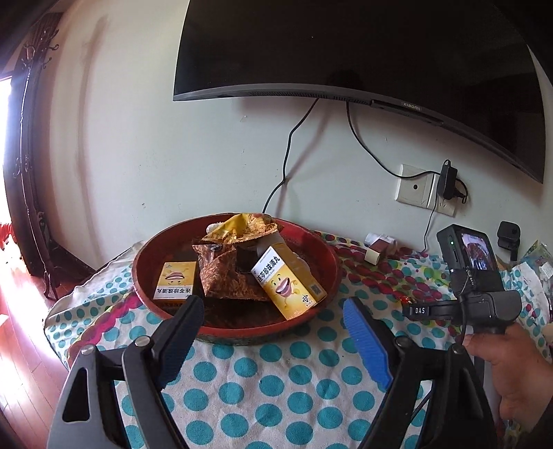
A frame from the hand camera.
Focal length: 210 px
Q1. What depth would a depth sensor at the camera report for the wall socket near 414,186? Report lengths in millimeters. Leave out the unit.
A1. 392

Q2. What's the z-distance of the round red tray near 238,331 from the camera? Report lengths in millimeters. Leave out the unit.
A2. 191

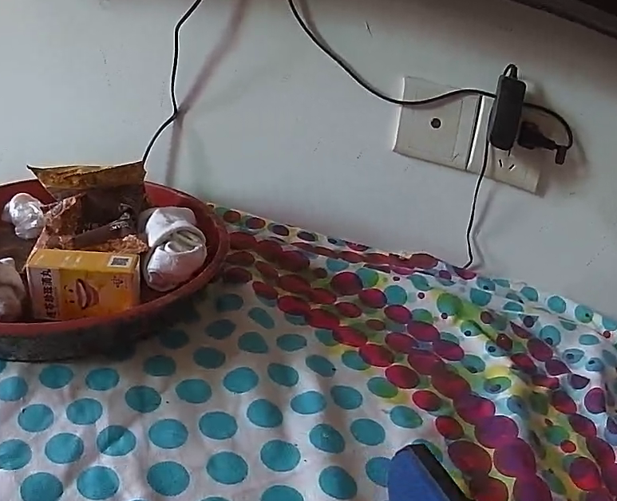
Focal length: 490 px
Q3. What depth would a depth sensor at the camera report for the surface at 339,471? Report lengths in millimeters. Leave out the unit.
A3. 272

Q4. What's the z-distance of the surface at 215,238 from the camera? Report lengths in millimeters. Leave out the unit.
A4. 464

